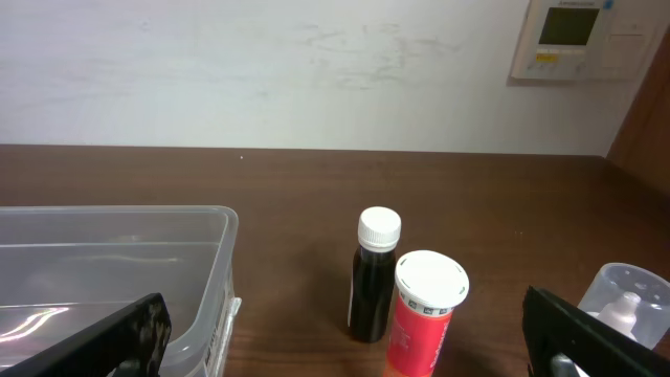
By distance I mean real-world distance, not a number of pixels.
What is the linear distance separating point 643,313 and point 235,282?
29.9 centimetres

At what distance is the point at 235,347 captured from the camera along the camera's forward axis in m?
0.27

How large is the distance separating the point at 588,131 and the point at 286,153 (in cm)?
56.7

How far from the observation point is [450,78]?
1.880 feet

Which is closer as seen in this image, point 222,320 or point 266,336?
point 222,320

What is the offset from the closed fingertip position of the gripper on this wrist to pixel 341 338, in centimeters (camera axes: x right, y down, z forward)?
(0.8, 9.2, 18.8)

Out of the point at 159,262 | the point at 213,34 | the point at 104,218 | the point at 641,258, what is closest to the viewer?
the point at 104,218

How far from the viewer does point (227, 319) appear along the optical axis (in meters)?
0.26

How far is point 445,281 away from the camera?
15.7 centimetres

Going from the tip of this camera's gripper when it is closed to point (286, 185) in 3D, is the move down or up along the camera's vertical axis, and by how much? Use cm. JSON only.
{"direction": "up", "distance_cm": 3.7}

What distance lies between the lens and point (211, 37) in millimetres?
527

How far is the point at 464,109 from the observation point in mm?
601

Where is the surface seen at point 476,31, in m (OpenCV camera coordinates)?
(0.232, -0.248, 0.539)

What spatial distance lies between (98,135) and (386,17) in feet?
1.75

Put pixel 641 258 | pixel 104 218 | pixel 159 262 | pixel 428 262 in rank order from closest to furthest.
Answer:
pixel 428 262
pixel 104 218
pixel 159 262
pixel 641 258

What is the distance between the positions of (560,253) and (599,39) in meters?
0.40

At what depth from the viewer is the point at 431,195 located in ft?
1.64

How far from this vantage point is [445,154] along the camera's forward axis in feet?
2.08

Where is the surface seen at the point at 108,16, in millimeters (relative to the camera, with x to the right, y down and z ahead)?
(-337, -258, 507)

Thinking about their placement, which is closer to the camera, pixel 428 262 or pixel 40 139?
pixel 428 262

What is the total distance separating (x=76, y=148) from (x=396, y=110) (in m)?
0.57

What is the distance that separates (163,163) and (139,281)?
298 mm

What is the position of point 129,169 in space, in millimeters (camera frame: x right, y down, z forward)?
(-321, -29, 534)

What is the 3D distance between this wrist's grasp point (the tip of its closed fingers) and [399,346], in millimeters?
99

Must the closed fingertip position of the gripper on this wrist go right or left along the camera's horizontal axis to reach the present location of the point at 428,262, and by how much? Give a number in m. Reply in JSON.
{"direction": "right", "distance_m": 0.048}

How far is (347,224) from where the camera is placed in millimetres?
426

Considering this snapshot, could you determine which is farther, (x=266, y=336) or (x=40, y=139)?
(x=40, y=139)
